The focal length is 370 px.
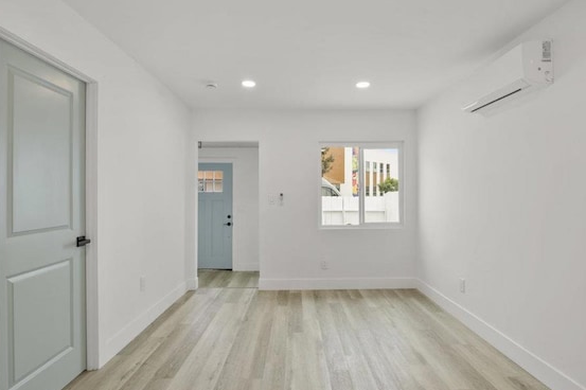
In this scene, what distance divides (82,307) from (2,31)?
1.77 m

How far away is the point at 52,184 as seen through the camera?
229 cm

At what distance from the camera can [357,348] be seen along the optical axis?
2993 millimetres

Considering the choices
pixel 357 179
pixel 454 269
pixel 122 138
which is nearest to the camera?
pixel 122 138

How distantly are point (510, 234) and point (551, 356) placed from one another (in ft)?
2.91

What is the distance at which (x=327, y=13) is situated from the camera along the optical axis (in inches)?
94.7

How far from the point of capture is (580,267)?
6.95 ft

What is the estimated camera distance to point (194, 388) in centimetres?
237

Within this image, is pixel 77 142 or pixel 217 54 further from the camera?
pixel 217 54

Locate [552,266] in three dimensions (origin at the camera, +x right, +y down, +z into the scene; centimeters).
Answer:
(169, 47, 235)

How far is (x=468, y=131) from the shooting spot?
3.52 metres

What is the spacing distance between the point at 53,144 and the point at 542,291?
3.32 meters

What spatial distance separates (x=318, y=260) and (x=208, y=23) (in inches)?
131

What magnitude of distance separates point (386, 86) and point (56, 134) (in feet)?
10.1

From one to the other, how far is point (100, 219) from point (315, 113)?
124 inches

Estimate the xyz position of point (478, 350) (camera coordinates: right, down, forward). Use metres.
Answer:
(1.50, 1.26, 2.93)

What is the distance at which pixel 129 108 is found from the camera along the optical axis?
3.22m

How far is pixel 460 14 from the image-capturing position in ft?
7.89

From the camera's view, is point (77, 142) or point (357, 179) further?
point (357, 179)

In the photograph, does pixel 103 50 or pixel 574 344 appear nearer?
pixel 574 344

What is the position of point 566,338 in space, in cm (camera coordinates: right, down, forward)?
(168, 88, 221)

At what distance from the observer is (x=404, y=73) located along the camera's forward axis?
140 inches

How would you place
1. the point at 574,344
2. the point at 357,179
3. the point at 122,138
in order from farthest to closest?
the point at 357,179, the point at 122,138, the point at 574,344
